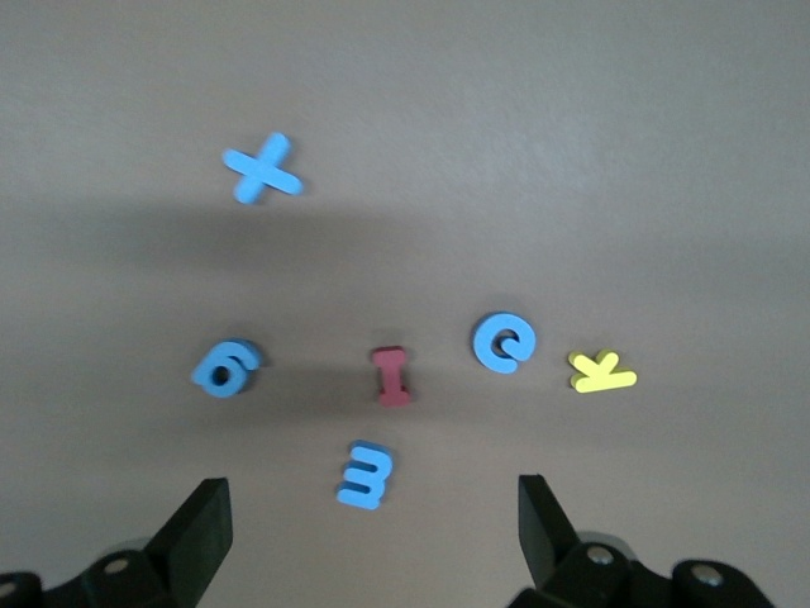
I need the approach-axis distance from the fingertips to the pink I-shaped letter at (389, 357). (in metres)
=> 0.092 m
